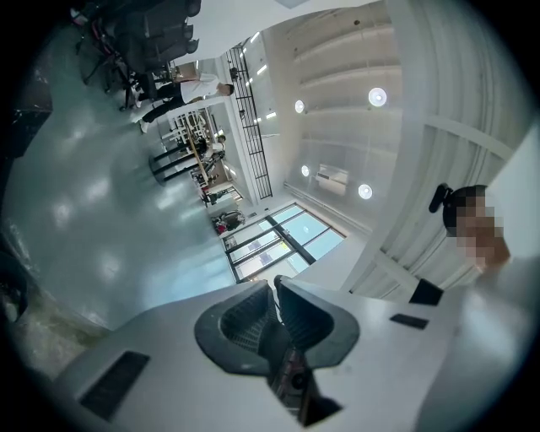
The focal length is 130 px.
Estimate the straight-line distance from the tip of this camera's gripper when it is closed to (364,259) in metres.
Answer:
2.56

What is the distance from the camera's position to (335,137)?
4.70 meters

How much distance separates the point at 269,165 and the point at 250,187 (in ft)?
5.30

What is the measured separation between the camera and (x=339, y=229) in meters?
4.98

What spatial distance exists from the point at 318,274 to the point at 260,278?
206.0cm

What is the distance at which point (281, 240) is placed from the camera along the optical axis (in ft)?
17.85

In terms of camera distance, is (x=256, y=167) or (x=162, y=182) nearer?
(x=162, y=182)

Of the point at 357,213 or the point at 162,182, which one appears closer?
the point at 162,182

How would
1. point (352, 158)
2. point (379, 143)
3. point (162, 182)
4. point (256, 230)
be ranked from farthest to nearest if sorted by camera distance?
point (256, 230) > point (352, 158) > point (379, 143) > point (162, 182)

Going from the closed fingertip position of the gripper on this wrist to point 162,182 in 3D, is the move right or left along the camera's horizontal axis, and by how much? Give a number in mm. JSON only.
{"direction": "left", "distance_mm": 1954}

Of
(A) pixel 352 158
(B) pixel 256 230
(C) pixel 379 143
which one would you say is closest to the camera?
(C) pixel 379 143

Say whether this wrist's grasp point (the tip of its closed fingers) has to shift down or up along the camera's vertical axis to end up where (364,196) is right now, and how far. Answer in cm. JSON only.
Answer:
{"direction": "up", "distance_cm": 79.9}

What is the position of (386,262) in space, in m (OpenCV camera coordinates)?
(1.915, 0.762, 1.635)

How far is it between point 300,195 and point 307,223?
5.836 ft

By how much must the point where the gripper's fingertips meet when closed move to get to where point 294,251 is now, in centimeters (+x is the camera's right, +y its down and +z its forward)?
(90.0, 132.8, 483.1)

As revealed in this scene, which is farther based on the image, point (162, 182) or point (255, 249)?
point (255, 249)

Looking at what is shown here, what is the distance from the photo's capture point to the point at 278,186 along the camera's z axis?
297.21 inches

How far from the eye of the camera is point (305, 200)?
6.76 meters

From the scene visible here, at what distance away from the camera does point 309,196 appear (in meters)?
6.33

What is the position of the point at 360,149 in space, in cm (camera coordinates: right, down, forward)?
(341.6, -261.4, 399.9)

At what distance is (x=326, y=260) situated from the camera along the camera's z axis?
391.7 cm

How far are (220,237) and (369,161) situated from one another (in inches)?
280.74

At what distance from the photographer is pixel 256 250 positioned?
524.7cm

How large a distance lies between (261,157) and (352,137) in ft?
14.09

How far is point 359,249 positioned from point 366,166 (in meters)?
3.15

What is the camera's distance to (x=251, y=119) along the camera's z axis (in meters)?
5.23

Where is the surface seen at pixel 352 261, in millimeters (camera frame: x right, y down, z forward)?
(2630, 1443, 3667)
